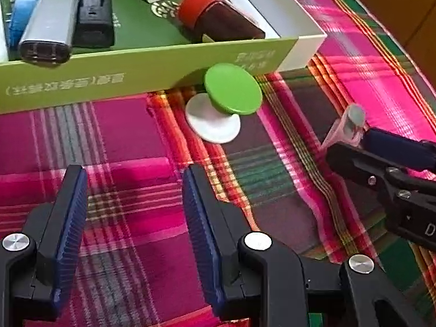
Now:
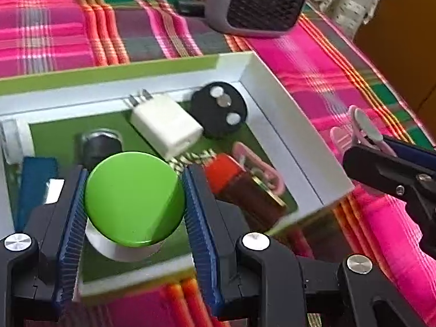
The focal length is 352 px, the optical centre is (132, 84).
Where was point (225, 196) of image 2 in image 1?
[204, 18]
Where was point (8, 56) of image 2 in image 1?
out of view
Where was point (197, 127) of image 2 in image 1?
out of view
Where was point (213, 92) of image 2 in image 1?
out of view
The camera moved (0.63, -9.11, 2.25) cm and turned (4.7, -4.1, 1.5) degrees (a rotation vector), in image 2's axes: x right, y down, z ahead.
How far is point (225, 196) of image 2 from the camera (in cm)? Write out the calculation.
In image 1: (204, 18)
Lens distortion: too large to triangulate
Depth ~ 19.4 cm
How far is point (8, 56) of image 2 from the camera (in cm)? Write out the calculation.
In image 1: out of view, so can't triangulate
Depth ~ 28.7 cm
